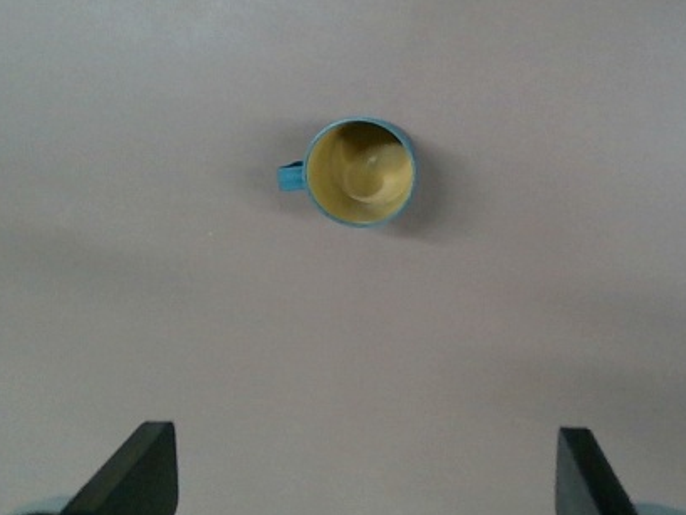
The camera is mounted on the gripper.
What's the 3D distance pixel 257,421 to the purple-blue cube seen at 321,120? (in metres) I can't answer that: there isn't a purple-blue cube in the photo.
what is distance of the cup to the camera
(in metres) ~0.567m.
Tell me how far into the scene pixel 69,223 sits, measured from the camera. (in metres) ~0.621m.
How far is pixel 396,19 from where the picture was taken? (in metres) ~0.535m.
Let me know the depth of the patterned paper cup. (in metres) I can't tell, because I don't see any patterned paper cup.
